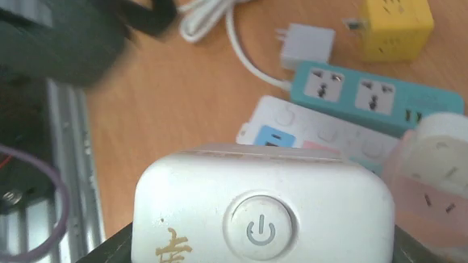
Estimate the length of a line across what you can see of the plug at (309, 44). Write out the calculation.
True size ≈ 5.4 cm
Edge pixels: (282, 48), (332, 41)
Apparent size = √((332 - 282)² + (48 - 41)²) = 50 px
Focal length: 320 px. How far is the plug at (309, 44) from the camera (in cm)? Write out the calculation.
Depth = focal length · true size / apparent size = 320 · 5.4 / 50 = 34.6 cm
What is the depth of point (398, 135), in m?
0.299
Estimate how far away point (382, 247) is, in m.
0.065
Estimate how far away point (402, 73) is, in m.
0.342
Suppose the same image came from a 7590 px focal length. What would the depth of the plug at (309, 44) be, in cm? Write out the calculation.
Depth = focal length · true size / apparent size = 7590 · 5.4 / 50 = 819.7 cm
